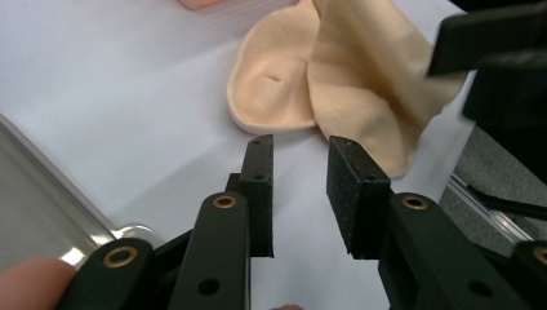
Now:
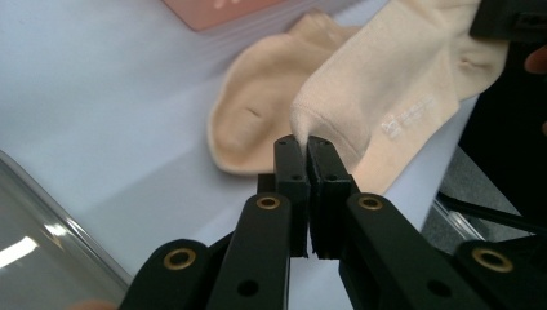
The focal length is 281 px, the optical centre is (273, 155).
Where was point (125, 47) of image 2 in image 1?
[123, 25]
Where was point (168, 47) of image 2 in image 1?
[165, 24]
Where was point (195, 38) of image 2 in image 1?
[193, 16]
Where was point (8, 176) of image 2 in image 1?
[4, 135]
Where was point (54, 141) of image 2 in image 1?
[51, 106]
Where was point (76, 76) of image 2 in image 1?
[75, 50]
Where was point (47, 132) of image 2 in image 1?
[44, 98]
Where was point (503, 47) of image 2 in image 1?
moved
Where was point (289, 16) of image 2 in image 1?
out of view
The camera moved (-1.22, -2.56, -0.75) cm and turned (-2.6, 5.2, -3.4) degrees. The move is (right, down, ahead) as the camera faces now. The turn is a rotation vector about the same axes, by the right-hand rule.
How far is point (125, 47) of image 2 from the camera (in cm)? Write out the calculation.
In image 1: (123, 25)
Lens distortion: small
With the camera's turn undone = (123, 25) rotated by (2.6, -5.2, 3.4) degrees = (94, -9)
Shift in y = -9 - 47 = -56 px
Pixels from centre = -9 - 155 = -164 px
Depth = (focal length × move down - pixels from centre × move ahead) / shift = (281 × (-2.56) - (-164) × (-0.75)) / (-56) = (-719.36 - 123) / (-56) = -842.36 / (-56) = 15.0 cm
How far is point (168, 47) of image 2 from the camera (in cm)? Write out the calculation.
In image 1: (165, 24)
Lens distortion: small
With the camera's turn undone = (165, 24) rotated by (2.6, -5.2, 3.4) degrees = (141, -5)
Shift in y = -5 - 47 = -52 px
Pixels from centre = -5 - 155 = -160 px
Depth = (focal length × move down - pixels from centre × move ahead) / shift = (281 × (-2.56) - (-160) × (-0.75)) / (-52) = (-719.36 - 120) / (-52) = -839.36 / (-52) = 16.1 cm
